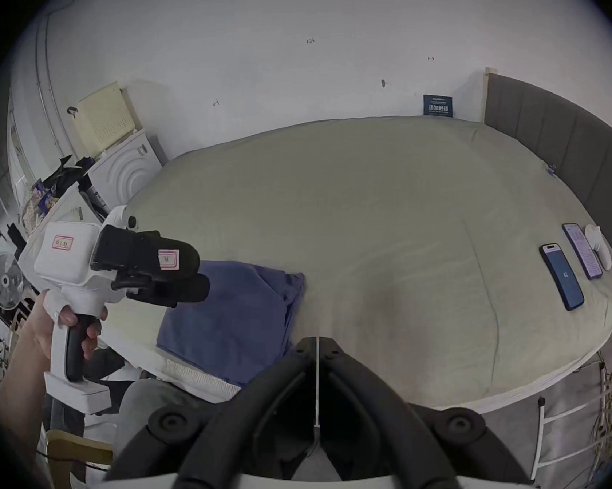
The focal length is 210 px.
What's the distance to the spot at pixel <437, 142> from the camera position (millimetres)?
570 mm

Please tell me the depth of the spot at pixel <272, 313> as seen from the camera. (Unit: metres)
0.279 m

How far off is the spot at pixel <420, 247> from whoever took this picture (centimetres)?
31.5 cm

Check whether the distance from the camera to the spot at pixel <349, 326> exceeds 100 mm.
yes

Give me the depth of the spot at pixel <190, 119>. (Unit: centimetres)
110.5 cm

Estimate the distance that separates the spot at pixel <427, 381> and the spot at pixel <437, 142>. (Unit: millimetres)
724 mm

